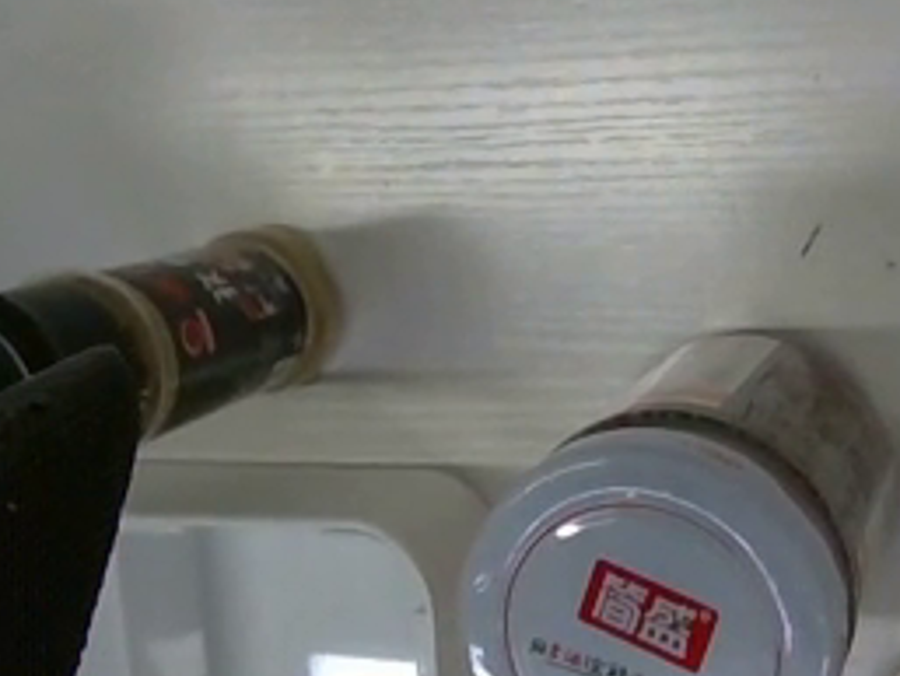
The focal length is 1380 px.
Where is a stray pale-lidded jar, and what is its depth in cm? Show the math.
Location: (660, 600)
Edges: (489, 523), (853, 612)
Size in the image = √((853 − 489)² + (612 − 523)²) = 375 px
Physical size ≈ 5.8 cm
Depth = focal length × physical size ÷ size in the image = 1380 × 5.8 ÷ 375 = 21.3 cm
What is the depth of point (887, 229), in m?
0.29
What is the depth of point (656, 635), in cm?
21.1
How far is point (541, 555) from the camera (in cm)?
21.5
